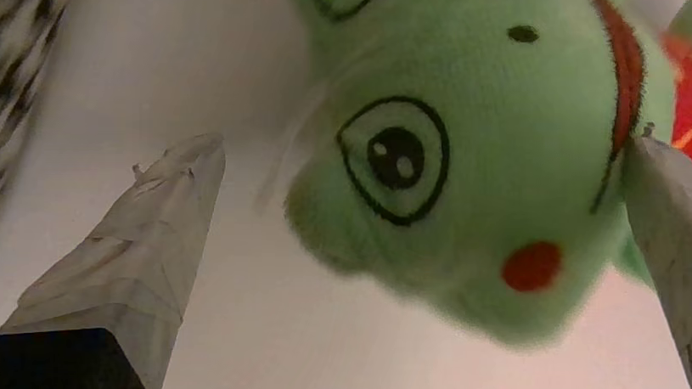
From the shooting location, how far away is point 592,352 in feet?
0.657

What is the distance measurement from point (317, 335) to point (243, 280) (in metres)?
0.029

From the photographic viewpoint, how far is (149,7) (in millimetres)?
176

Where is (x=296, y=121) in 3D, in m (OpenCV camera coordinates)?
(-0.016, -0.024, 0.183)

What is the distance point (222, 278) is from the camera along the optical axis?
16.9cm

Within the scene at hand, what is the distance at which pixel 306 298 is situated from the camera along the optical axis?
0.175m

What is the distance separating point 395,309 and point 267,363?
4.4cm

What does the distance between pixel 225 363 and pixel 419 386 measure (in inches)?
2.47

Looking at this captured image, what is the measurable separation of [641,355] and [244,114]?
0.171m

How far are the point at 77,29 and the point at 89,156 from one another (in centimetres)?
4.2

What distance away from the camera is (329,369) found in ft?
0.570

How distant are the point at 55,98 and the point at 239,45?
0.058 metres

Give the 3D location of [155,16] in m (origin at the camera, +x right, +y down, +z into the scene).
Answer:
(-0.060, -0.056, 0.176)

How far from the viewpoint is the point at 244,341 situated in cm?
16.8

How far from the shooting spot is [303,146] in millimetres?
182

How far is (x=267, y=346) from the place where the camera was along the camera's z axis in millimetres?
170

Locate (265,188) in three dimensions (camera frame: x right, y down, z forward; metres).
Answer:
(-0.025, -0.002, 0.177)

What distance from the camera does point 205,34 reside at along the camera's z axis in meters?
0.178
